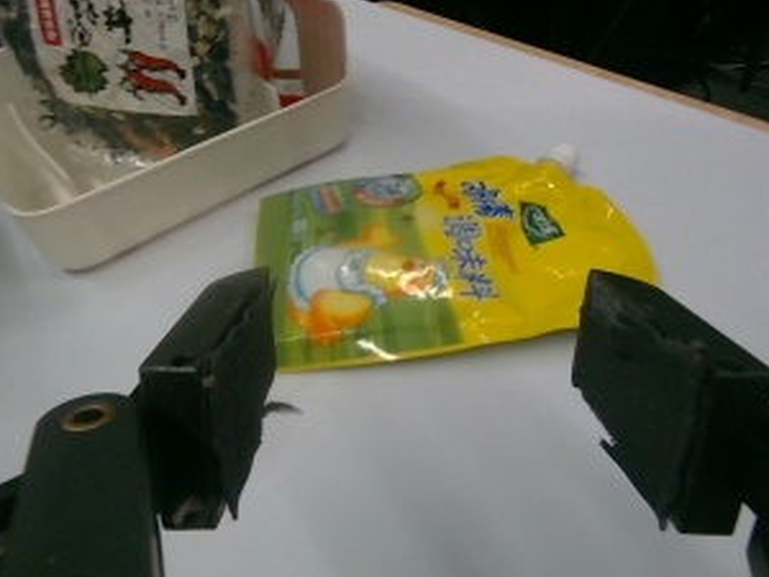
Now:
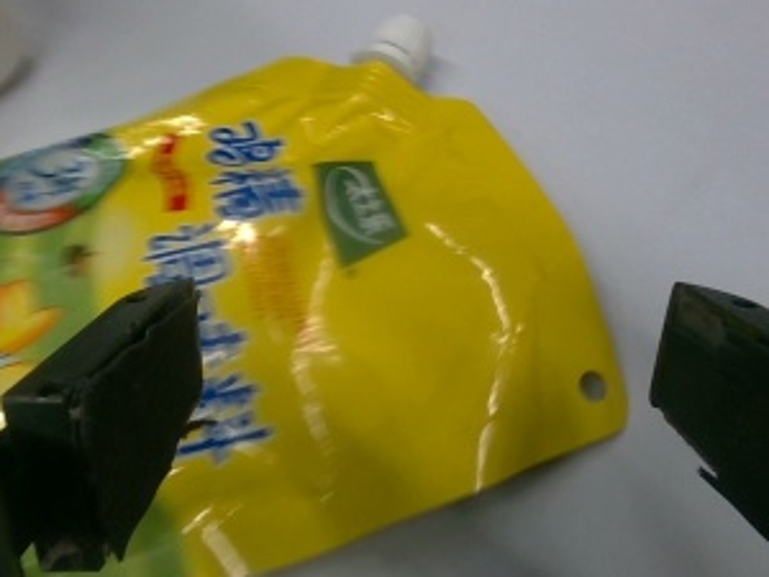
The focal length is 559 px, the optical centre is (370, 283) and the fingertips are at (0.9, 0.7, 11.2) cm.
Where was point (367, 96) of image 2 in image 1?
[545, 179]
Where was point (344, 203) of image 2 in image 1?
[532, 221]
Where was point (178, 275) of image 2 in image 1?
[459, 232]
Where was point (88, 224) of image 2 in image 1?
[410, 208]
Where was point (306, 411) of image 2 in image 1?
[516, 291]
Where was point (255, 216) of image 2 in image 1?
[492, 216]
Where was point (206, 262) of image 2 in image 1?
[471, 229]
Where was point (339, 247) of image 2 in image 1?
[530, 236]
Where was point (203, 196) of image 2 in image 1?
[466, 205]
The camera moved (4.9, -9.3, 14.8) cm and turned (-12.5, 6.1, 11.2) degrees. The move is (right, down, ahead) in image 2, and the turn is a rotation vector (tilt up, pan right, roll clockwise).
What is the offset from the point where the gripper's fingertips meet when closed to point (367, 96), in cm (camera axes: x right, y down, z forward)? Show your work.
Same point in image 1: (545, 179)
Lens distortion: small
With the camera's turn undone = (545, 179) rotated by (12.5, -6.1, -11.2) degrees = (455, 22)
Disparity in x = 455 − 367 = 88 px
Pixels from centre = 455 − 370 = 85 px
Depth = (focal length × move right − pixels from centre × move ahead) ÷ disparity = (559 × 4.9 − 85 × 14.8) ÷ 88 = (2739.1 − 1258) ÷ 88 = 1481.1 ÷ 88 = 16.8 cm
Right of the camera = (x − centre x) × depth ÷ focal length = (367 − 370) × 16.8 ÷ 559 = -0.1 cm
Down from the camera = (y − centre y) × depth ÷ focal length = (96 − 283) × 16.8 ÷ 559 = -5.6 cm
Offset = (right, down, depth) − fingertips = (-0.1, -5.6, 16.8) − (0.9, 0.7, 11.2) = (-1.0, -6.3, 5.6) cm
If I closed now, would that point be between the fingertips? no
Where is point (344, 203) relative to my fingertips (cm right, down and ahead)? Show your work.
Same point in image 1: (532, 221)
Lens distortion: small
With the camera's turn undone = (532, 221) rotated by (12.5, -6.1, -11.2) degrees = (449, 70)
Disparity in y = 70 − 203 = -133 px
Pixels from centre = 70 − 283 = -213 px
Depth = (focal length × move down − pixels from centre × move ahead) ÷ disparity = (559 × (-9.3) − (-213) × 14.8) ÷ (-133) = (-5198.7 − (-3152.4)) ÷ (-133) = -2046.3 ÷ (-133) = 15.4 cm
Right of the camera = (x − centre x) × depth ÷ focal length = (344 − 370) × 15.4 ÷ 559 = -0.7 cm
Down from the camera = (y − centre y) × depth ÷ focal length = (203 − 283) × 15.4 ÷ 559 = -2.2 cm
Offset = (right, down, depth) − fingertips = (-0.7, -2.2, 15.4) − (0.9, 0.7, 11.2) = (-1.6, -2.9, 4.2) cm
If I closed now, would that point be between the fingertips? no
